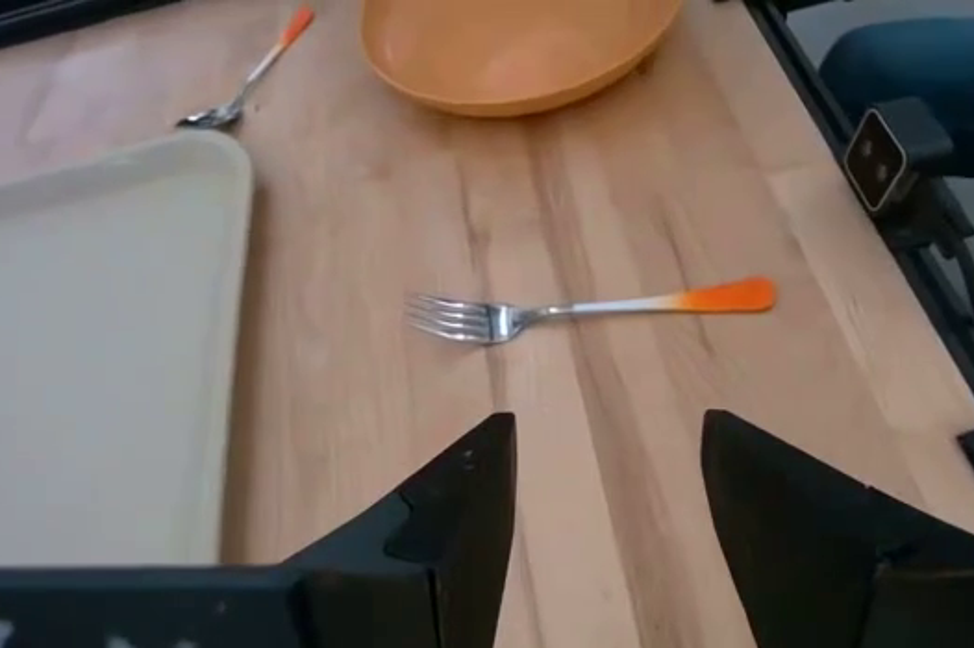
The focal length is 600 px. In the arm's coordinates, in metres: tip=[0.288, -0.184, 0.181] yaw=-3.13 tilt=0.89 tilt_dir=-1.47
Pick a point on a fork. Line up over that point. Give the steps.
Fork: pixel (458, 321)
Where the gripper would land: (625, 592)
Gap right in the picture ≈ -0.088 m
Gap up in the picture ≈ 0.150 m
Picture right, in the arm's axes = (cos(yaw), sin(yaw)) = (cos(-3.13), sin(-3.13)) = (-1.000, -0.012)
Picture up, in the arm's axes = (-sin(yaw), cos(yaw)) = (0.012, -1.000)
Move = gap right · picture right + gap up · picture up = -0.088 · (-1.000, -0.012) + 0.150 · (0.012, -1.000) = (0.090, -0.149) m
New position = tip + move = (0.288, -0.184) + (0.090, -0.149) = (0.378, -0.333) m
Length of the move = √(0.090² + (-0.149)²) = 0.174 m
Lined up to begin with (within 0.02 m)? 0.174 ≥ 0.02, so no
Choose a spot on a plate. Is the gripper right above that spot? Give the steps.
Plate: pixel (482, 56)
Where the gripper would land: (625, 592)
Gap right in the picture ≈ -0.086 m
Gap up in the picture ≈ 0.385 m
Picture right, in the arm's axes = (cos(yaw), sin(yaw)) = (cos(-3.13), sin(-3.13)) = (-1.000, -0.012)
Picture up, in the arm's axes = (-sin(yaw), cos(yaw)) = (0.012, -1.000)
Move = gap right · picture right + gap up · picture up = -0.086 · (-1.000, -0.012) + 0.385 · (0.012, -1.000) = (0.091, -0.384) m
New position = tip + move = (0.288, -0.184) + (0.091, -0.384) = (0.379, -0.568) m
Length of the move = √(0.091² + (-0.384)²) = 0.395 m
Lined up (within 0.02 m)? 0.395 ≥ 0.02, so no
